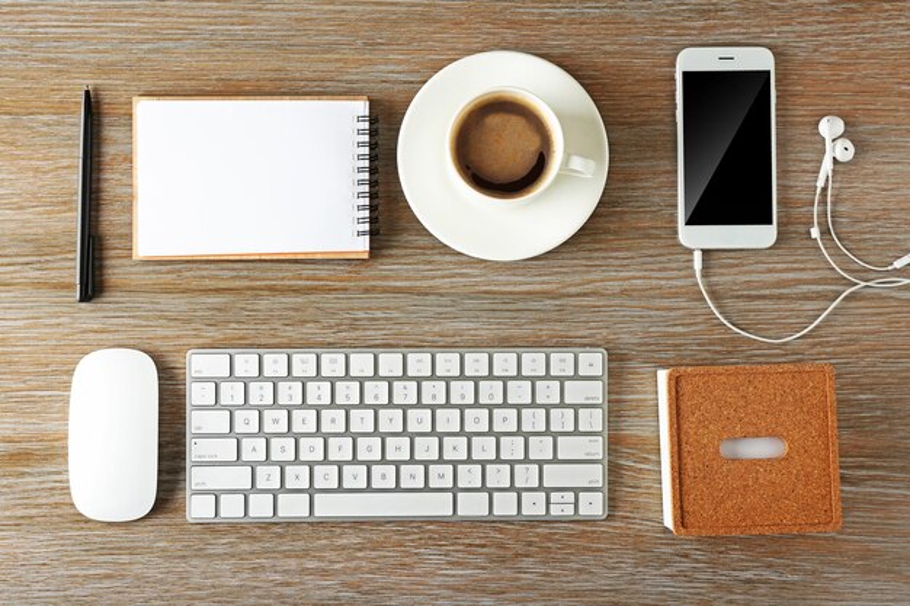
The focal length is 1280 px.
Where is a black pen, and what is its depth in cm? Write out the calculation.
Location: (85, 209)
Edge pixels: (83, 301), (86, 86)
Apparent size = sqrt((86 - 83)**2 + (301 - 86)**2) = 215 px
Real size ~ 14.4 cm
Depth = focal length * real size / apparent size = 1280 * 14.4 / 215 = 85.7 cm
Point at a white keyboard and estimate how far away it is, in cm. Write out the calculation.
Location: (396, 433)
Edge pixels: (186, 436), (605, 433)
Apparent size = sqrt((605 - 186)**2 + (436 - 433)**2) = 419 px
Real size ~ 28.2 cm
Depth = focal length * real size / apparent size = 1280 * 28.2 / 419 = 86.1 cm
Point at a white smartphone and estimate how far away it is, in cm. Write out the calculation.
Location: (726, 147)
Edge pixels: (724, 48), (729, 247)
Apparent size = sqrt((729 - 724)**2 + (247 - 48)**2) = 199 px
Real size ~ 13.4 cm
Depth = focal length * real size / apparent size = 1280 * 13.4 / 199 = 86.2 cm
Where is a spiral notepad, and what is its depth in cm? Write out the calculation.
Location: (255, 179)
Edge pixels: (133, 179), (377, 173)
Apparent size = sqrt((377 - 133)**2 + (179 - 173)**2) = 244 px
Real size ~ 16.4 cm
Depth = focal length * real size / apparent size = 1280 * 16.4 / 244 = 86.0 cm
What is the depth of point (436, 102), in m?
0.844
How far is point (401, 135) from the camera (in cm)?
84.5
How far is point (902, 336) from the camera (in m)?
0.873
